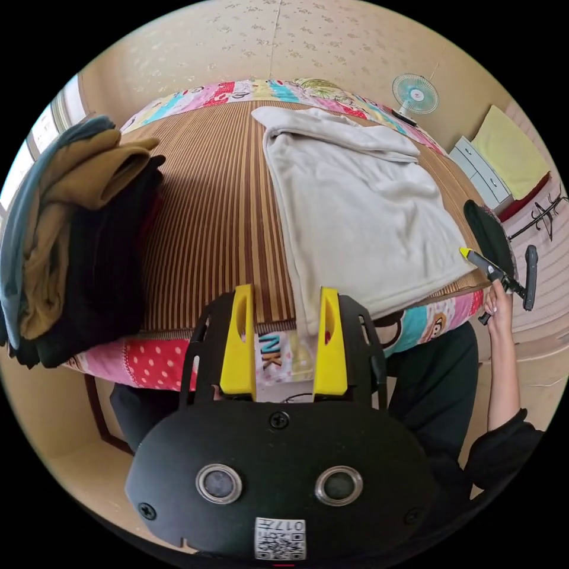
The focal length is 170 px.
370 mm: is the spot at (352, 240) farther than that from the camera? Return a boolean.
False
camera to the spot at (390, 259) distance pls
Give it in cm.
~22.0 cm
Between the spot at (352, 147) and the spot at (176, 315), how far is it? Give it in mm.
~503 mm
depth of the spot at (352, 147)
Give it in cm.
~30.8 cm
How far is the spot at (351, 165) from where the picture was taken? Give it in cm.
~28.5 cm
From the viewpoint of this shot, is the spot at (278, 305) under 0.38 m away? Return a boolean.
True
